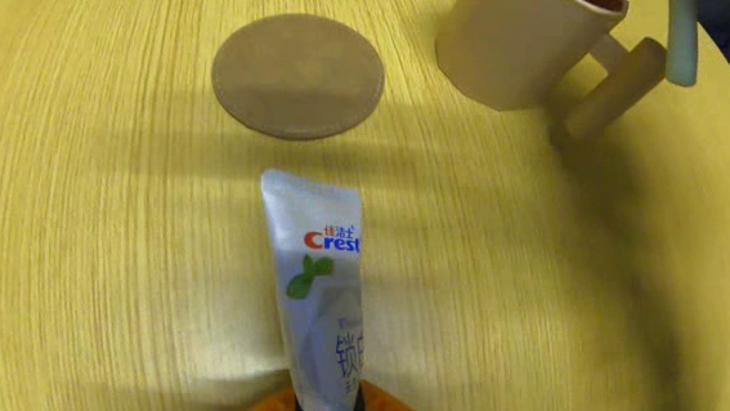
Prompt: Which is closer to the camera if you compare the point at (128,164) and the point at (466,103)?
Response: point at (128,164)

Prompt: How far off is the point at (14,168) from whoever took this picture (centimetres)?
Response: 15.2

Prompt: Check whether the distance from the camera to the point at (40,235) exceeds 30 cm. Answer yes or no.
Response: no

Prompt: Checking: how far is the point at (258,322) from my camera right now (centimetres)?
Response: 15.7

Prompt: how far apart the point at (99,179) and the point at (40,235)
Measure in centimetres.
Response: 4.2

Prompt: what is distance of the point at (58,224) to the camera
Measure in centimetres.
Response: 15.0

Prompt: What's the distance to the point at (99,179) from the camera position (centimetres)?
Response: 16.1

